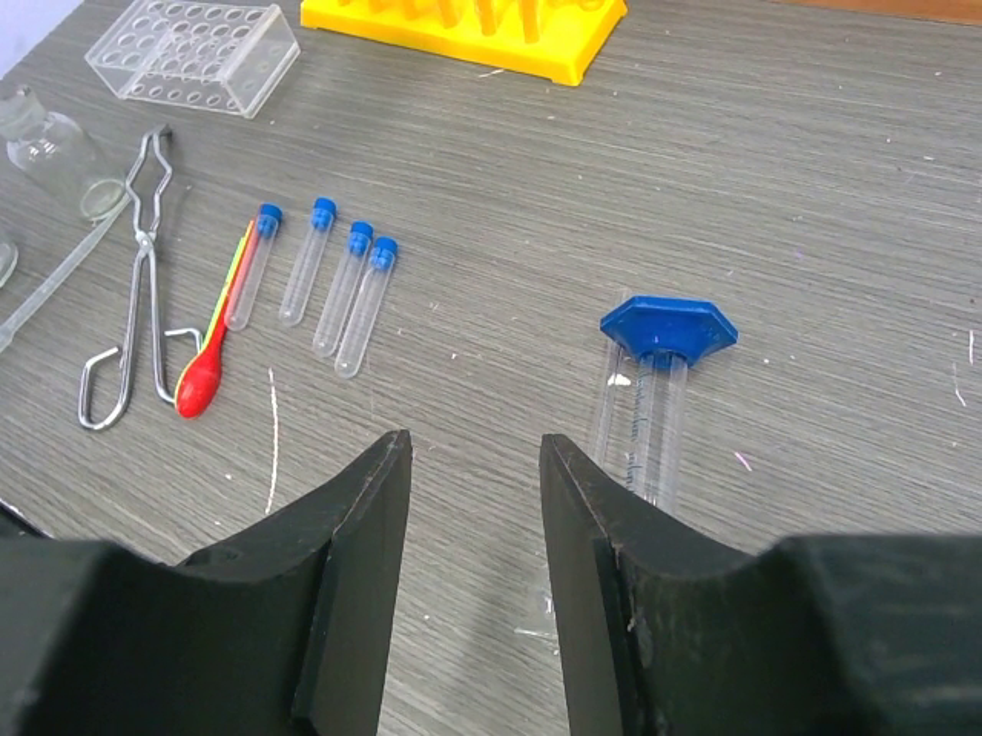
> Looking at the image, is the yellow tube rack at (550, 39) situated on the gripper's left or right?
right
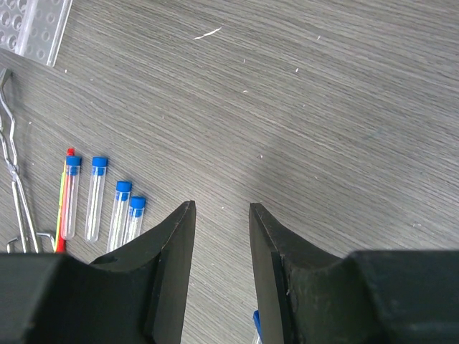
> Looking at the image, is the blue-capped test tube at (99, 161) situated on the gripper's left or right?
left
